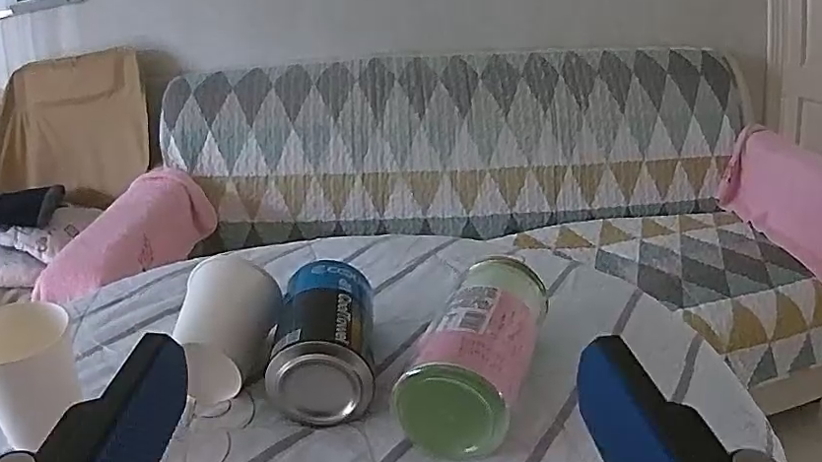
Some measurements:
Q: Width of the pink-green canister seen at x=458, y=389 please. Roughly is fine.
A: 6 centimetres
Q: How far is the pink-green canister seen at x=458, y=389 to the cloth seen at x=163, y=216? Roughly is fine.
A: 107 centimetres
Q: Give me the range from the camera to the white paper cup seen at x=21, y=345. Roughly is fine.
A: 29 centimetres
